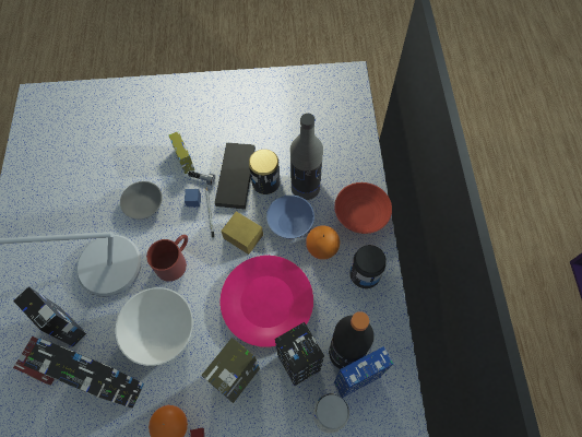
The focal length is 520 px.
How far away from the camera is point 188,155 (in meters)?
1.310

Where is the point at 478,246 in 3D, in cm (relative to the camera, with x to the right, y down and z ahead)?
(36.6, 5.4, 103.0)

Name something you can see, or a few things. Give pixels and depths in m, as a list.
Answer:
- plate (265,299): 1.225 m
- bowl (291,216): 1.314 m
- box (299,353): 0.994 m
- bottle (351,340): 0.965 m

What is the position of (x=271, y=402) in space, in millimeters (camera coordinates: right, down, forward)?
(-43, 397, 1134)

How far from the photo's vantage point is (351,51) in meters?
2.380

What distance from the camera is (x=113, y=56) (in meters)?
2.391

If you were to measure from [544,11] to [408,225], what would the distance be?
62.08 inches

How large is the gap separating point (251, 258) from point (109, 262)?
33.9cm

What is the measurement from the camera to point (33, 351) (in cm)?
95.7

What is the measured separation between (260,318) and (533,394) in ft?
3.556

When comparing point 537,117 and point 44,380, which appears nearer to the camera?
point 44,380

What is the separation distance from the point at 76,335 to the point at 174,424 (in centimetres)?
31.2

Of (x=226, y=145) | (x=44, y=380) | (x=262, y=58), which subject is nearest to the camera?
(x=44, y=380)

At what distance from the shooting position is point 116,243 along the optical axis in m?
1.273

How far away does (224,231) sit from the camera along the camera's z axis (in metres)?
1.248

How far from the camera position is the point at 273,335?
1181mm

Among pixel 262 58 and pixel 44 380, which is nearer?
pixel 44 380

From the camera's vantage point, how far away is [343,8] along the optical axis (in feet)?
8.189
